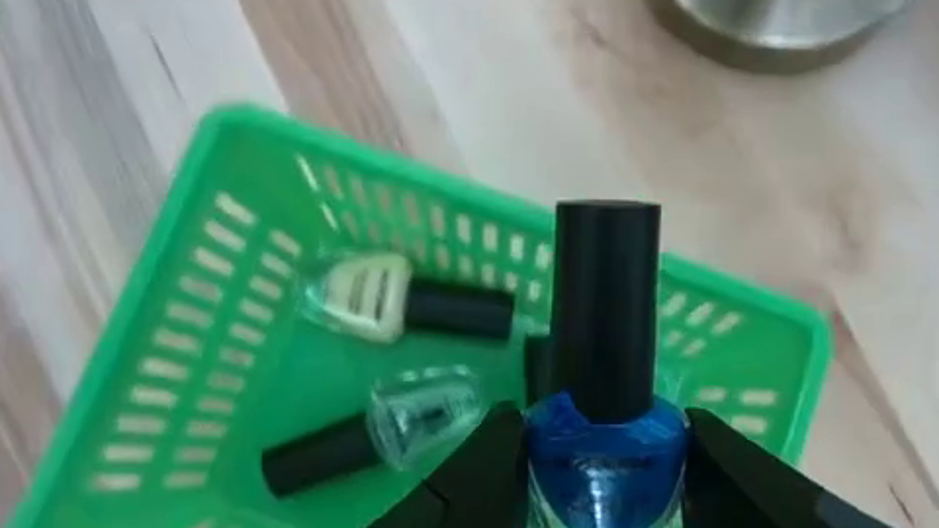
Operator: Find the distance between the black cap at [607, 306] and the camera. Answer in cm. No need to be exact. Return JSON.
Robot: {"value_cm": 9}
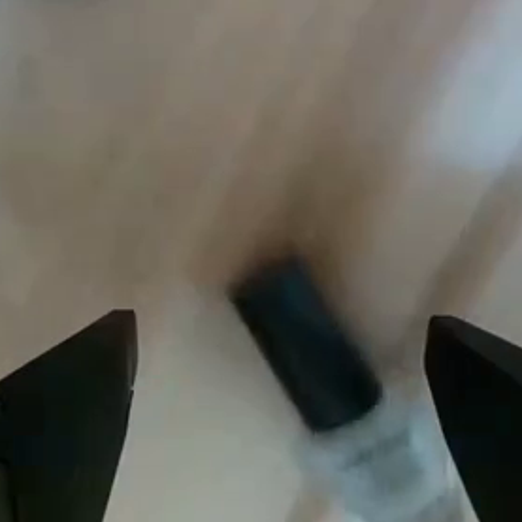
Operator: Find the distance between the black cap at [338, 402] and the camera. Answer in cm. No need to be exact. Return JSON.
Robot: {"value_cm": 13}
